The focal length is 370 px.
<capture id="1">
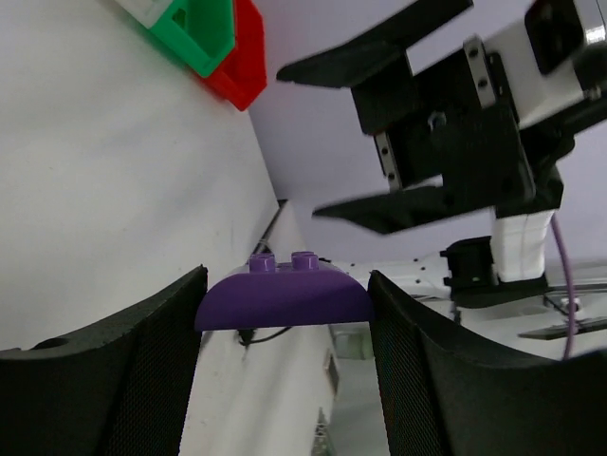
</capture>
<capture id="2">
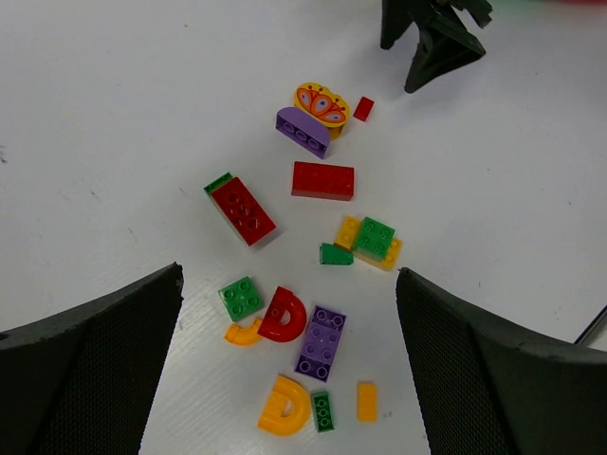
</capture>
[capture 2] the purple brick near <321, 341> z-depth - 13 inches
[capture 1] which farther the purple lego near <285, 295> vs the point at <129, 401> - the purple lego near <285, 295>
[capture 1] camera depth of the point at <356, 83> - 10 inches
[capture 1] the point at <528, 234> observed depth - 16 inches
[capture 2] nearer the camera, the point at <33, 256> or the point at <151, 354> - the point at <151, 354>
